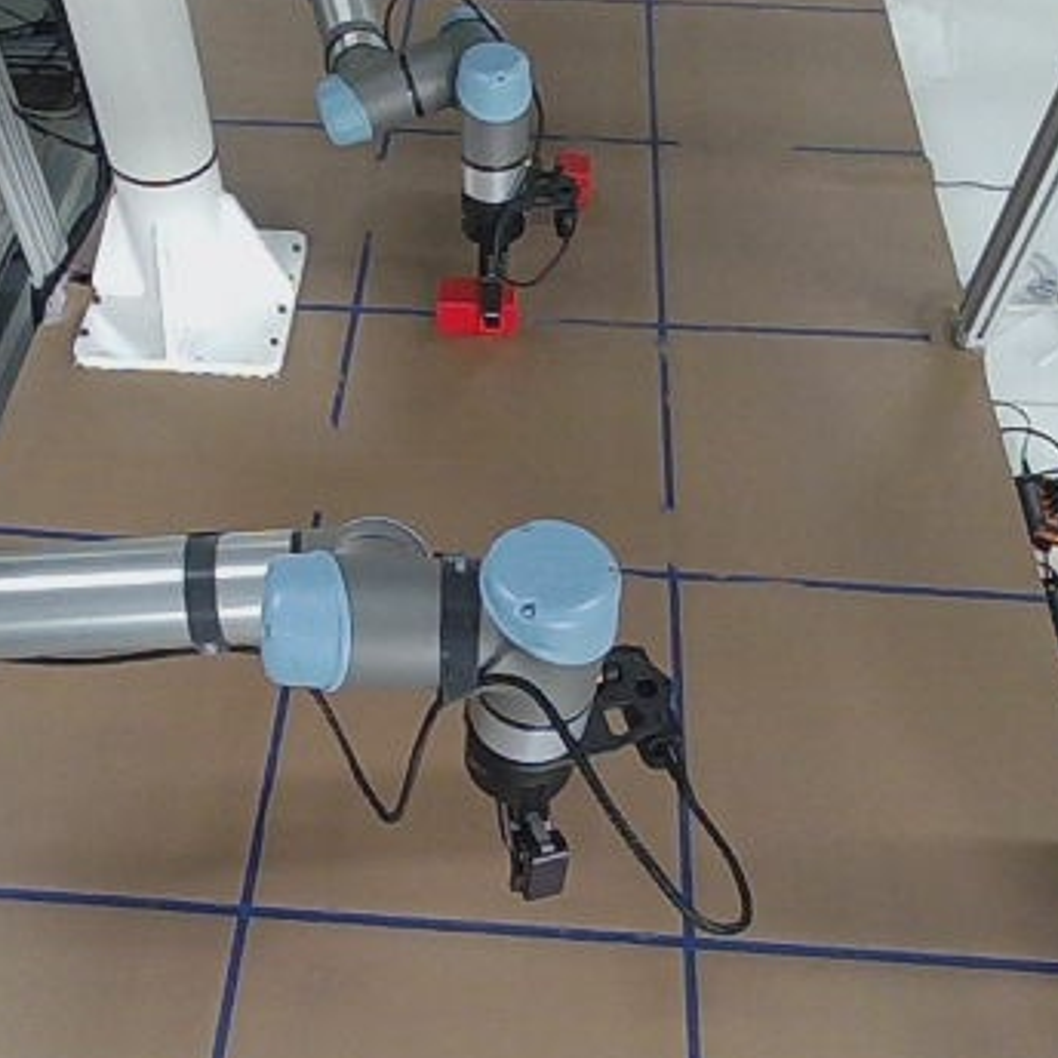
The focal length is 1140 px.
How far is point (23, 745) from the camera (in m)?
1.12
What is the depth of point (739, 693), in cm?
115.5
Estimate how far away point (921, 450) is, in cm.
134.8
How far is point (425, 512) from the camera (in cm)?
129.9
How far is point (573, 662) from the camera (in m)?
0.61
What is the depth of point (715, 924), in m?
1.02
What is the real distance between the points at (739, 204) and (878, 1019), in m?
1.13
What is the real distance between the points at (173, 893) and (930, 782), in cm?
72.3
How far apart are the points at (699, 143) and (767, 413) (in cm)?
55.8
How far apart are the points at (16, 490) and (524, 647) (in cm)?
90.1
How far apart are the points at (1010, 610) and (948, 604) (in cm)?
6.4
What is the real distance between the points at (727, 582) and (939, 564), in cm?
24.0
